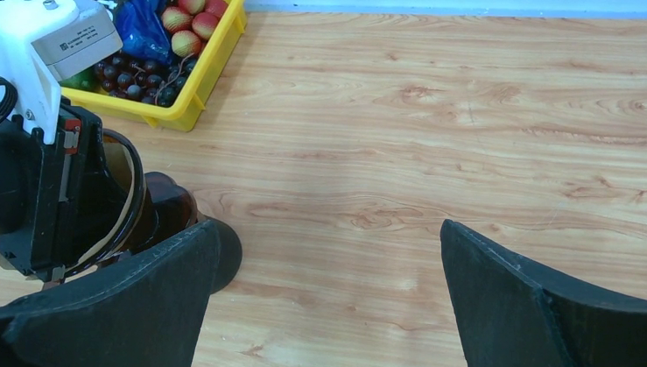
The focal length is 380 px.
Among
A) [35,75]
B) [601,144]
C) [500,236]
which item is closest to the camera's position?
[35,75]

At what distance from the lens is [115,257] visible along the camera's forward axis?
10.31 inches

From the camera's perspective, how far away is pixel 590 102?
47.1cm

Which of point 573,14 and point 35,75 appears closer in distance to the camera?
point 35,75

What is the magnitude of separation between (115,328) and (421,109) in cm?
47.0

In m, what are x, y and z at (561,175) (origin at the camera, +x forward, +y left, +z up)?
(0.434, -0.281, 0.009)

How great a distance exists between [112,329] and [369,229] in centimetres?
37.0

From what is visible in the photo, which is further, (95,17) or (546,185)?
(546,185)

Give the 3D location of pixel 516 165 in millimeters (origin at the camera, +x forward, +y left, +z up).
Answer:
(446, -233, 21)

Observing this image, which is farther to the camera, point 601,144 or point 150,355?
point 601,144

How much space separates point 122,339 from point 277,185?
15.47 inches

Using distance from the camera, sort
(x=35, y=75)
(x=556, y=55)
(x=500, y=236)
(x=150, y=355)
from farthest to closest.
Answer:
(x=556, y=55) → (x=500, y=236) → (x=35, y=75) → (x=150, y=355)

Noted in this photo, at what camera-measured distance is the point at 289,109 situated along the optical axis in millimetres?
523

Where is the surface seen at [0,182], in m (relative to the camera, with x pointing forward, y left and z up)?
(0.189, 0.162, 0.000)

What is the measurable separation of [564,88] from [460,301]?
0.479 meters

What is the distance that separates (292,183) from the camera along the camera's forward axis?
473 mm

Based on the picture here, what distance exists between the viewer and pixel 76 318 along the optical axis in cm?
6.8

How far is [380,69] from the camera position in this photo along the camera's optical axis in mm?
535

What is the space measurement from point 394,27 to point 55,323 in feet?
1.927

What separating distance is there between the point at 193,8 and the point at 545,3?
511mm

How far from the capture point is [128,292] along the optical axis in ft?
0.279

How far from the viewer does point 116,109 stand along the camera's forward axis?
52.4 cm

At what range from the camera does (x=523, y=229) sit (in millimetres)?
412
